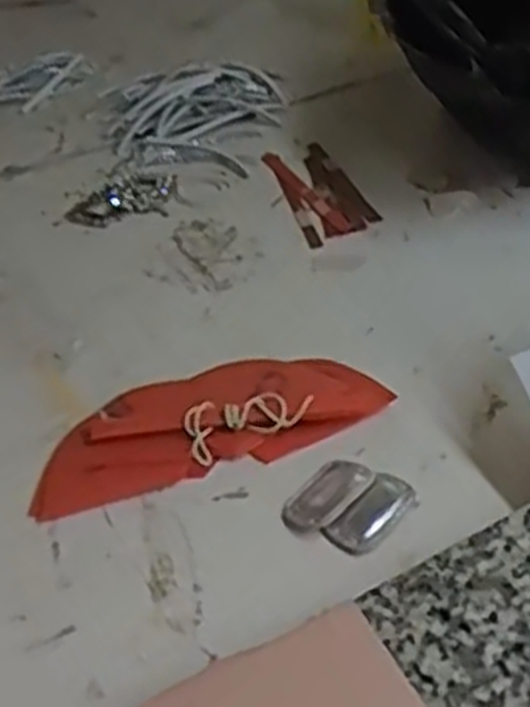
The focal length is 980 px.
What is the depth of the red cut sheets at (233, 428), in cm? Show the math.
Edge pixels: (34, 493), (395, 396)
True size ≈ 21.5 cm
Apparent size = √((395 − 34)² + (493 − 396)²) = 374 px
Depth = focal length × true size / apparent size = 980 × 21.5 / 374 = 56.3 cm
